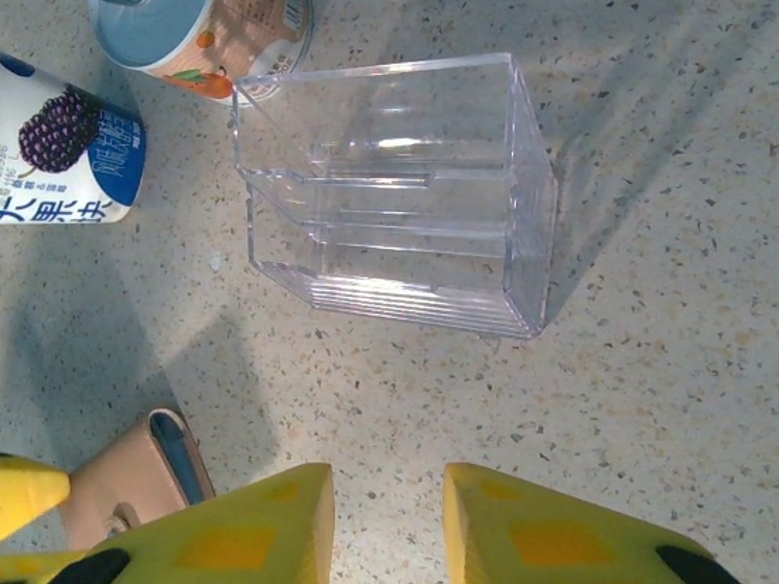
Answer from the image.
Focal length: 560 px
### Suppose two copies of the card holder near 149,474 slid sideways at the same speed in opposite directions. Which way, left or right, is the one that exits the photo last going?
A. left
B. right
B.

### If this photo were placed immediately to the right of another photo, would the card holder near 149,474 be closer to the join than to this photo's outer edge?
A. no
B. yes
B.

